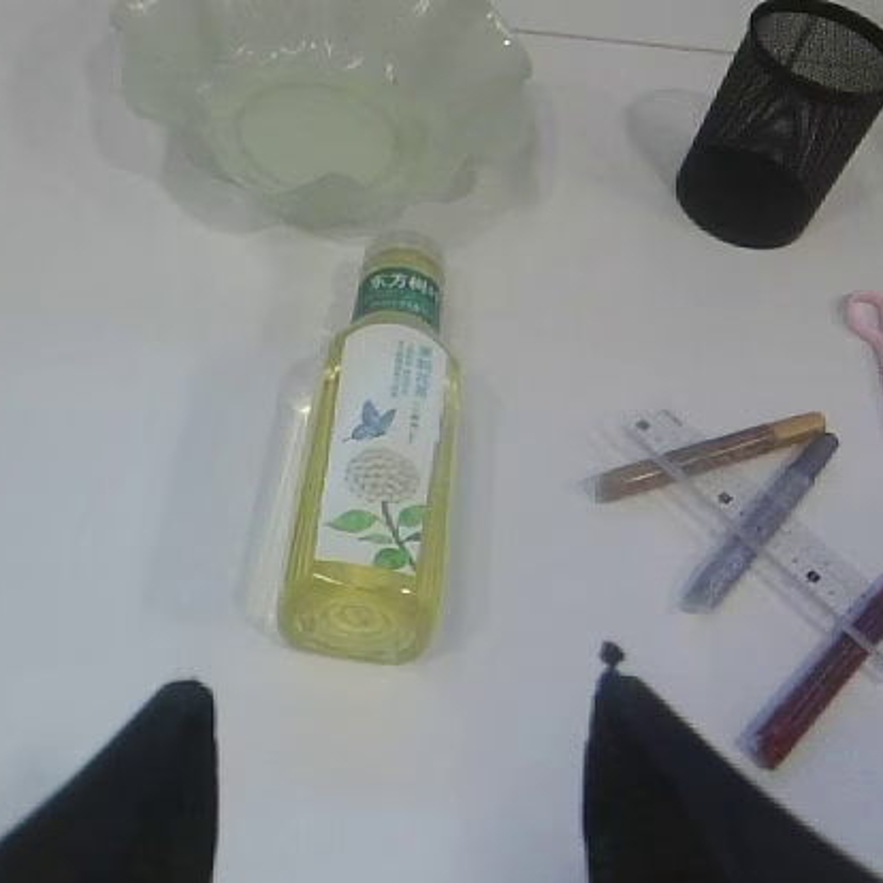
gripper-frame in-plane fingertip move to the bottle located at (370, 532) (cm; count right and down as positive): (-0.9, 8.2)
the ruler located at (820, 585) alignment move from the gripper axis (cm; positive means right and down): (18.7, 13.7)
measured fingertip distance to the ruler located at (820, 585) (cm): 39.1
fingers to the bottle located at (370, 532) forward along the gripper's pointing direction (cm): 24.5
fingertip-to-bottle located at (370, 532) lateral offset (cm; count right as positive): -0.9
